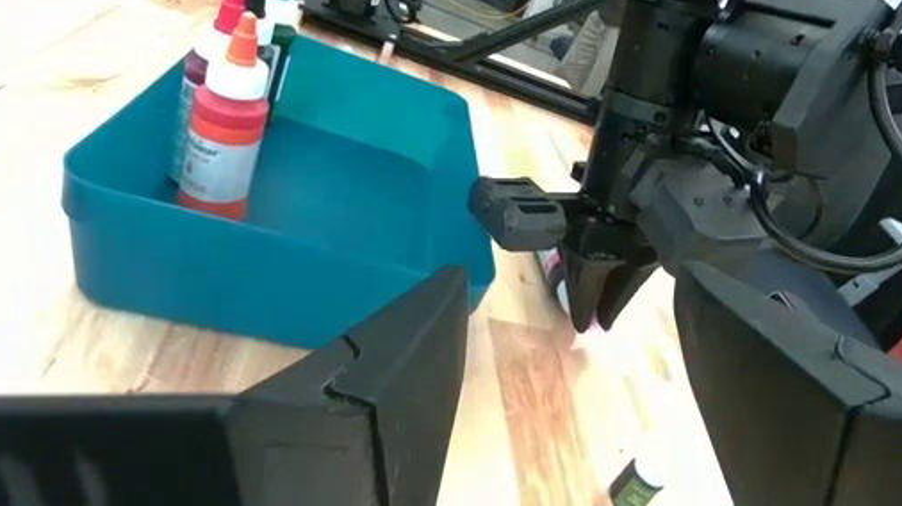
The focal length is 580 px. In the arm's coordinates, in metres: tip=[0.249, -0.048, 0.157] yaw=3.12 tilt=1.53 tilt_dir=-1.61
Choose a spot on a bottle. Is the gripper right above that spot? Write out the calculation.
Bottle: pixel (229, 107)
Going straight down, the gripper lands: below the picture
Error right in the picture ≈ -0.139 m
Error up in the picture ≈ 0.186 m
Picture right, in the arm's axes = (cos(yaw), sin(yaw)) = (cos(3.12), sin(3.12)) = (-1.000, 0.022)
Picture up, in the arm's axes = (-sin(yaw), cos(yaw)) = (-0.022, -1.000)
Move = error right × picture right + error up × picture up = -0.139 × (-1.000, 0.022) + 0.186 × (-0.022, -1.000) = (0.135, -0.189) m
New position = tip + move = (0.249, -0.048) + (0.135, -0.189) = (0.384, -0.237) m
Length of the move = √(0.135² + (-0.189)²) = 0.232 m
Lined up (within 0.02 m)? 0.232 ≥ 0.02, so no
